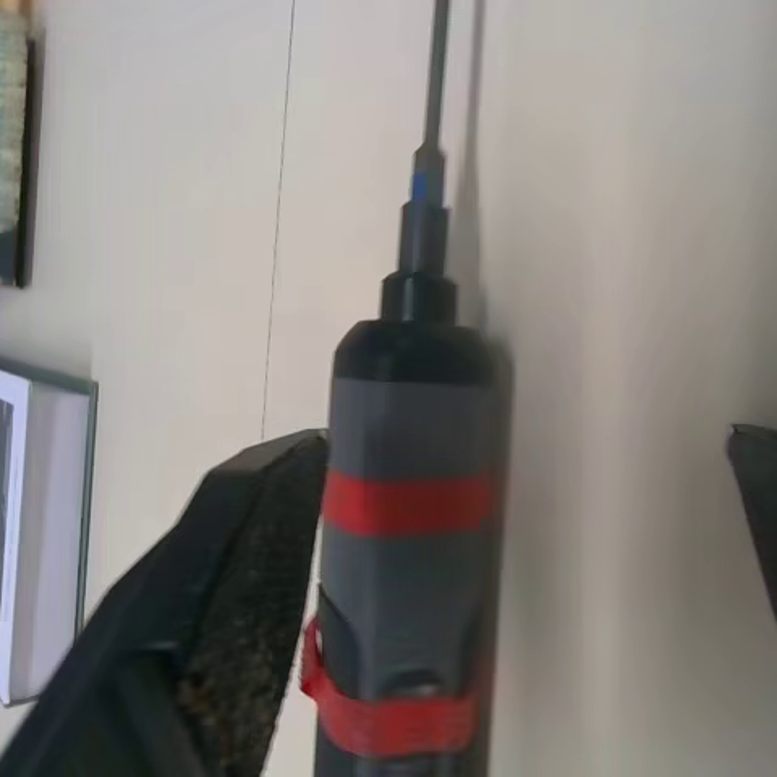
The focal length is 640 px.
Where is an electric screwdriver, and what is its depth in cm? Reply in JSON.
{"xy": [407, 551], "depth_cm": 11.7}
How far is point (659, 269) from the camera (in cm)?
10.5
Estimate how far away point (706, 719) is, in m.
0.094
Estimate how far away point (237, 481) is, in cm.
7.6
